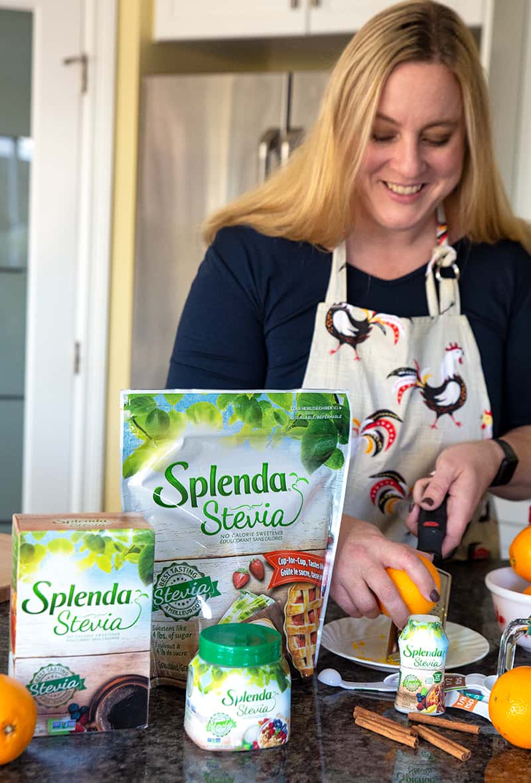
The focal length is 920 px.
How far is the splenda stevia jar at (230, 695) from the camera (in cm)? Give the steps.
Edge pixels: (237, 623), (237, 752)
Actual size ~ 9.9 cm
Apparent size = 752 - 623 = 129 px
Distance = focal length * actual size / apparent size = 920 * 9.9 / 129 = 70.6 cm
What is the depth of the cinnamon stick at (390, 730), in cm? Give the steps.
Edge pixels: (356, 717), (417, 742)
Actual size ~ 5.4 cm
Apparent size = sqrt((417 - 356)**2 + (742 - 717)**2) = 66 px
Distance = focal length * actual size / apparent size = 920 * 5.4 / 66 = 75.3 cm
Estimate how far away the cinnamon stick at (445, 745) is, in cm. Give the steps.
Edge pixels: (411, 726), (469, 758)
Actual size ~ 5.3 cm
Apparent size = sqrt((469 - 411)**2 + (758 - 726)**2) = 66 px
Distance = focal length * actual size / apparent size = 920 * 5.3 / 66 = 73.9 cm
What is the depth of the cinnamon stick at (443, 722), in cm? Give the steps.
Edge pixels: (407, 715), (480, 730)
Actual size ~ 6.2 cm
Apparent size = sqrt((480 - 407)**2 + (730 - 715)**2) = 75 px
Distance = focal length * actual size / apparent size = 920 * 6.2 / 75 = 76.1 cm
